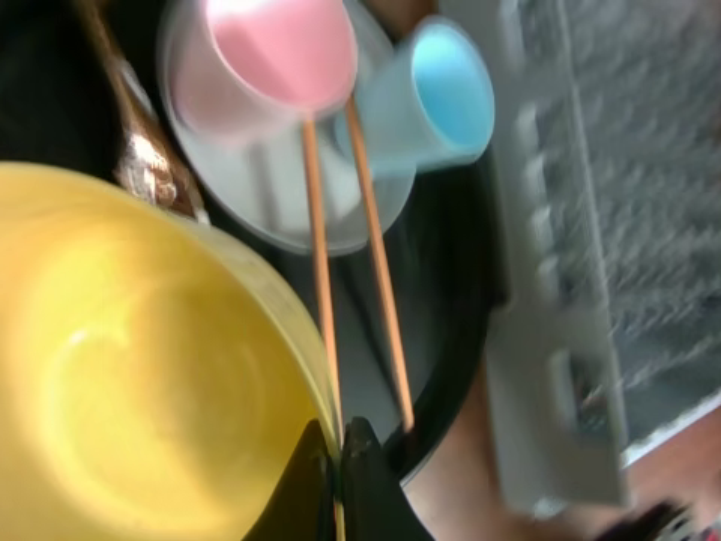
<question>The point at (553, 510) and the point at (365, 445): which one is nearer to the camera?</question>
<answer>Pretty sure it's the point at (365, 445).</answer>
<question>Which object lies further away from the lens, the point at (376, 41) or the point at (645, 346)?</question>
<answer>The point at (645, 346) is further away.</answer>
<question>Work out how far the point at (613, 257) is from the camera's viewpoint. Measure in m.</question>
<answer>Approximately 0.534 m.</answer>
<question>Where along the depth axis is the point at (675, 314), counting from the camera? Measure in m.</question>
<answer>Around 0.596 m.</answer>
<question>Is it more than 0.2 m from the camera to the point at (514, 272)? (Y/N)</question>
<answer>Y.</answer>
